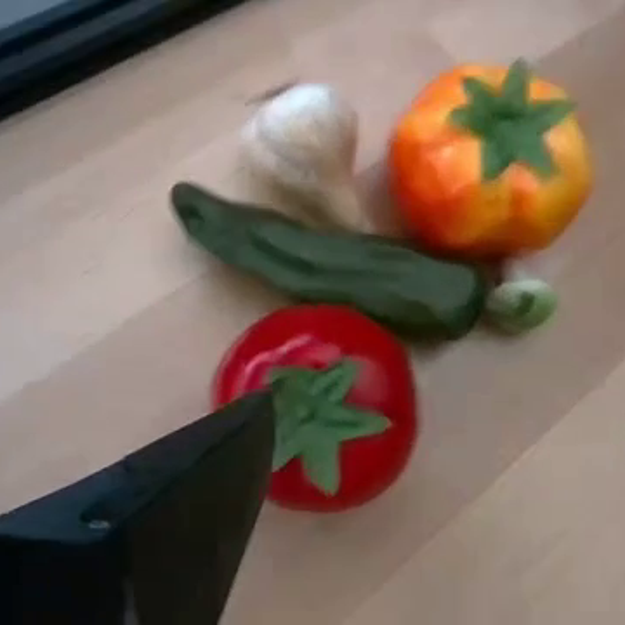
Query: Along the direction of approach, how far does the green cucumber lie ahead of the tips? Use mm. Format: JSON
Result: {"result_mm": 105}
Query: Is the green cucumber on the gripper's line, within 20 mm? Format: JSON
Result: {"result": false}
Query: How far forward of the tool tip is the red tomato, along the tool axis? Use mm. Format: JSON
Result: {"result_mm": 49}
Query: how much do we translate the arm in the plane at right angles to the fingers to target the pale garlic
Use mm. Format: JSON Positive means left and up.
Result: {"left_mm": 43, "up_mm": 46}
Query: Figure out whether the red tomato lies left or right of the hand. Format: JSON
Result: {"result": "left"}
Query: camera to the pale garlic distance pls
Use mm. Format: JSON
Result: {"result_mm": 207}
